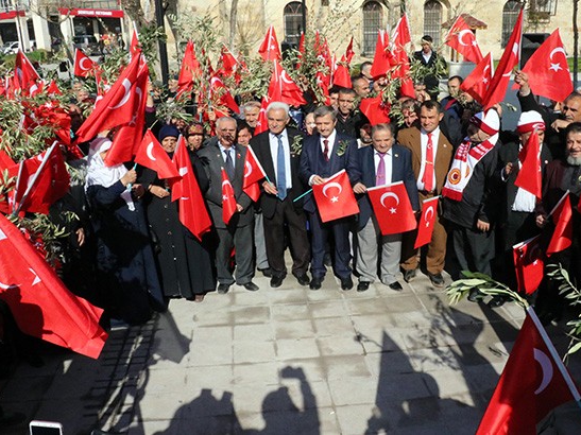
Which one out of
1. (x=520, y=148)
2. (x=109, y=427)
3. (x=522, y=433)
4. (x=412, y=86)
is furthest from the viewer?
(x=412, y=86)

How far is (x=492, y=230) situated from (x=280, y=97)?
333cm

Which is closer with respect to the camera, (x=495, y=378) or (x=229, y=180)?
(x=495, y=378)

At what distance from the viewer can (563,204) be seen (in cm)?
529

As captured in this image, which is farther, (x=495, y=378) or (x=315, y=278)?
(x=315, y=278)

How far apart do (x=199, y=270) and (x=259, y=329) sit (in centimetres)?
108

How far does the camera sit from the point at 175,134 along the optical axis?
6062 millimetres

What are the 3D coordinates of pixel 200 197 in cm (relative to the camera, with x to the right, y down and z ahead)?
(-92, -20, 620)

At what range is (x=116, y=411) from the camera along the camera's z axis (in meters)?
4.76

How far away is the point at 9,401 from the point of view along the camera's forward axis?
16.2 ft

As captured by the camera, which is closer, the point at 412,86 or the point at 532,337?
the point at 532,337

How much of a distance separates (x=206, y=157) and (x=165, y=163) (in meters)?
0.93

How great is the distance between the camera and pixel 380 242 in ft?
22.8

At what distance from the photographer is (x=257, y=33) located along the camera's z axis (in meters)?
33.2

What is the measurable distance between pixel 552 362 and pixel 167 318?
429 cm

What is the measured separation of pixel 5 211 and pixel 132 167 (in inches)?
71.7

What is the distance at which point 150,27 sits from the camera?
6.00 metres

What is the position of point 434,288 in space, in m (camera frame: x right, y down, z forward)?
(1.63, 0.80, 6.77)

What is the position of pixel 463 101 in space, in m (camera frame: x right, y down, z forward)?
(2.31, -1.55, 7.96)

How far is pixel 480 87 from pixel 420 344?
9.46 feet

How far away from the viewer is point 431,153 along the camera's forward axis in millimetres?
6603

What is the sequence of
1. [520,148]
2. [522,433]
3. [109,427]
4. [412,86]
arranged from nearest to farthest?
[522,433] → [109,427] → [520,148] → [412,86]

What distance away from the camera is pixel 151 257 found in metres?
6.17
